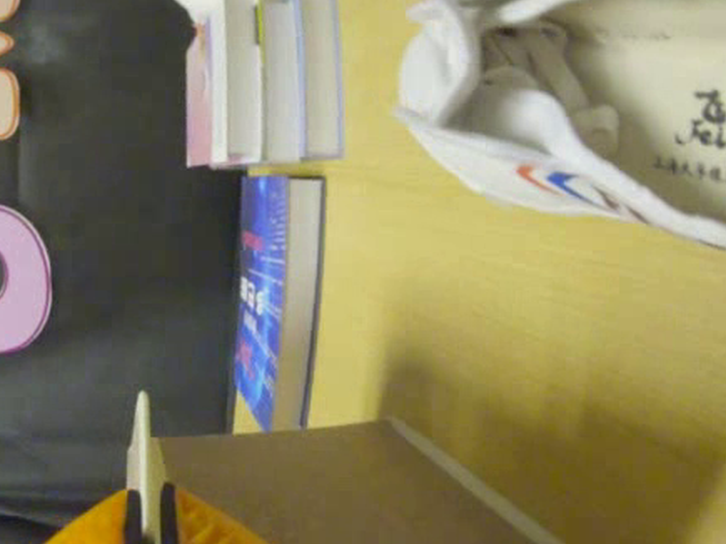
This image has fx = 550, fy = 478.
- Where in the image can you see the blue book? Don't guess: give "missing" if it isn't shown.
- (276, 307)
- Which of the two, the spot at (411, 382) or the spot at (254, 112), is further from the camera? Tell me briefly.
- Farther: the spot at (254, 112)
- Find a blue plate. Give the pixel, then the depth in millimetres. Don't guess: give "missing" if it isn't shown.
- missing
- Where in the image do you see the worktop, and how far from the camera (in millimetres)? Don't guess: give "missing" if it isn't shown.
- (573, 364), 222 mm
